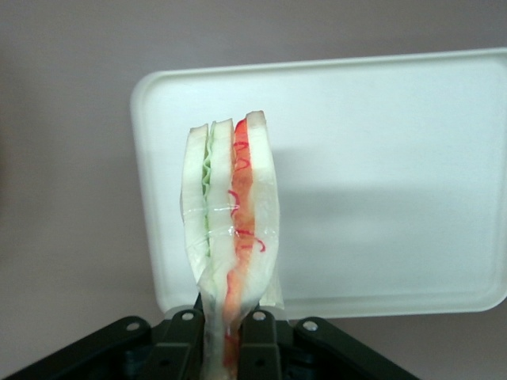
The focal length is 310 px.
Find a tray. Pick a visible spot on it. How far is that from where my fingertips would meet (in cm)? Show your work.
Where the fingertips would meet: pixel (232, 292), depth ≈ 16.3 cm
Tray: pixel (380, 175), depth ≈ 31.2 cm
Forward = object depth − fingertip depth = 31.2 − 16.3 = 14.9 cm
Right of the fingertips ≈ 13.9 cm
Down from the fingertips ≈ -7.2 cm
Straight-line distance = √(forward² + right² + down²) = √(14.9² + 13.9² + (-7.2)²) = 21.6 cm
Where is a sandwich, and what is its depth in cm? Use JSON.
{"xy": [232, 237], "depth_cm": 14.4}
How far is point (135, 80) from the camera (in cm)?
30.2
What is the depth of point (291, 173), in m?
0.31
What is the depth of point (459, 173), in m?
0.31
